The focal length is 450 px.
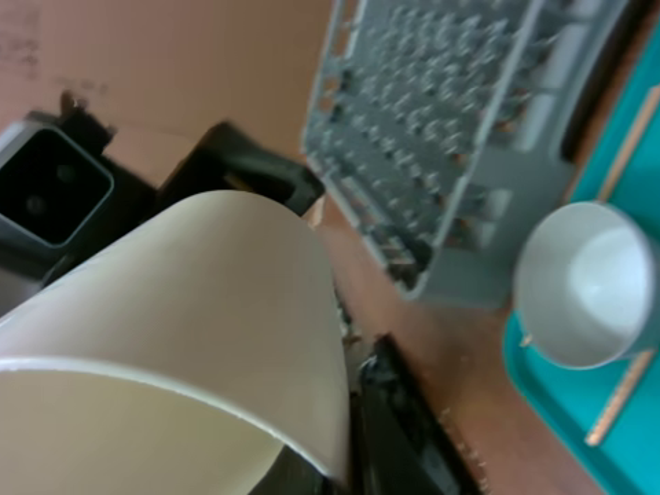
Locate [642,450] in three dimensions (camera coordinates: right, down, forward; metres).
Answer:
(0.222, 0.144, 0.306)

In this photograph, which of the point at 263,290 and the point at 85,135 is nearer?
the point at 263,290

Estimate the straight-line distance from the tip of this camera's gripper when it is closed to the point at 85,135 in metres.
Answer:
0.172

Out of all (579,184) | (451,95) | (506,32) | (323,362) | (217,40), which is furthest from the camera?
(217,40)

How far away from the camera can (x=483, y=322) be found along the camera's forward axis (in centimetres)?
47.1

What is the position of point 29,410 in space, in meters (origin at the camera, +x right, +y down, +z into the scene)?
(-0.054, 0.030, 0.082)

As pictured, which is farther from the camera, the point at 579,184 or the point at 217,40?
the point at 217,40

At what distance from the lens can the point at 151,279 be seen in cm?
7.2

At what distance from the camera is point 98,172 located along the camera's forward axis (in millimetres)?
202

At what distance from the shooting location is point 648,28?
331 millimetres

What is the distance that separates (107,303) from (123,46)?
85.1cm

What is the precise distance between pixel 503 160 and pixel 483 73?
171 millimetres

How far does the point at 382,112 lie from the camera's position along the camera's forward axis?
66.5cm

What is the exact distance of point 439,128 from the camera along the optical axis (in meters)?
0.538

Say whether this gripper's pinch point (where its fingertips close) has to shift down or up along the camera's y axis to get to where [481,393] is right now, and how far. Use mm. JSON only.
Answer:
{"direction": "down", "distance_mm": 119}

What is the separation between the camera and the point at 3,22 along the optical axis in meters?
0.725

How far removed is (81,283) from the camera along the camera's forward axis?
2.81 inches

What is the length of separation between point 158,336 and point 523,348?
41.2 centimetres

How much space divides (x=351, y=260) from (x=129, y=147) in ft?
1.564

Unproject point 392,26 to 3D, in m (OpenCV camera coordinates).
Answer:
(0.096, -0.336, 0.672)

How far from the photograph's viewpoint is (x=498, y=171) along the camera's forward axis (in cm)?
36.7

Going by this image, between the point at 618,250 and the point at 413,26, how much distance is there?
44.3cm

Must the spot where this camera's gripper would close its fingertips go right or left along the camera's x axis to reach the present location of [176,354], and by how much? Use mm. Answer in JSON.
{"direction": "left", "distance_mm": 24}

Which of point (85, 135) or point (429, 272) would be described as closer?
point (85, 135)

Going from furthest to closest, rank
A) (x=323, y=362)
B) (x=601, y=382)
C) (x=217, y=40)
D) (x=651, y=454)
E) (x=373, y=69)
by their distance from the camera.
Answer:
1. (x=217, y=40)
2. (x=373, y=69)
3. (x=601, y=382)
4. (x=651, y=454)
5. (x=323, y=362)

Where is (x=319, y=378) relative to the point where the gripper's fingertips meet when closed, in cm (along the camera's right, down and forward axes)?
(-0.5, -1.3, -2.2)

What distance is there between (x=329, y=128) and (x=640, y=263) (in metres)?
0.573
